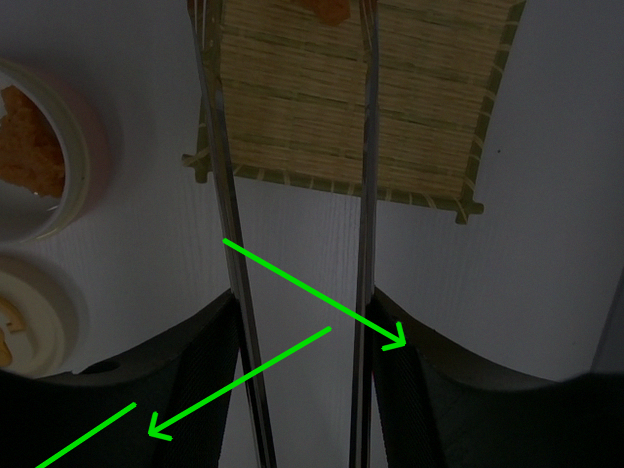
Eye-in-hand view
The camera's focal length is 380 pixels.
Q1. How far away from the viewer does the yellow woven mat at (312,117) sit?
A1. 27.7 cm

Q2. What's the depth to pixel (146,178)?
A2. 28.6 cm

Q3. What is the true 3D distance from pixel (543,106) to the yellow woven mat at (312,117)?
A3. 18.2 cm

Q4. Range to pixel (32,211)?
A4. 27.4 cm

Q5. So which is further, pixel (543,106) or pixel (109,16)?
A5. Pixel (543,106)

